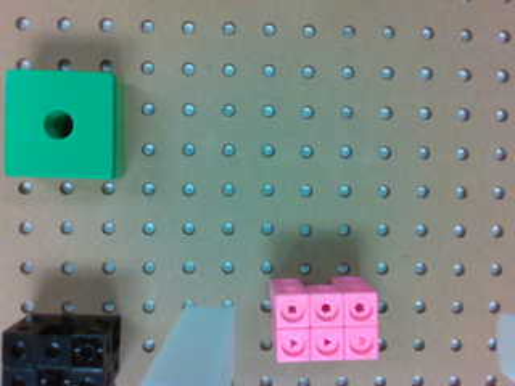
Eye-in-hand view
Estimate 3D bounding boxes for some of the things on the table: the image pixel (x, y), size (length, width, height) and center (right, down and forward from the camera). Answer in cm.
1. black plastic block: [95, 341], [2.1, 2.1, 3.7], [-9.4, 8.7, 30.0] cm
2. pink plastic block: [290, 298], [2.1, 2.1, 4.1], [1.8, 6.5, 30.2] cm
3. pink plastic block: [359, 303], [2.2, 2.0, 4.0], [5.8, 6.4, 30.4] cm
4. green block: [58, 124], [6.1, 6.0, 3.1], [-11.0, -3.9, 29.5] cm

